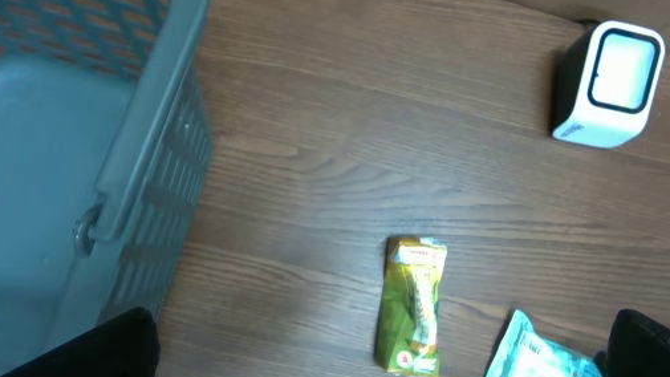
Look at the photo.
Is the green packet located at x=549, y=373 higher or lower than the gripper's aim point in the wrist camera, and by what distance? Nudge it 308 mm down.
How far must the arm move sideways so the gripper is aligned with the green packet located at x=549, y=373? Roughly 182 mm right.
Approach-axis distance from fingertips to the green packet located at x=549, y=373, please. About 245 mm, forward only.
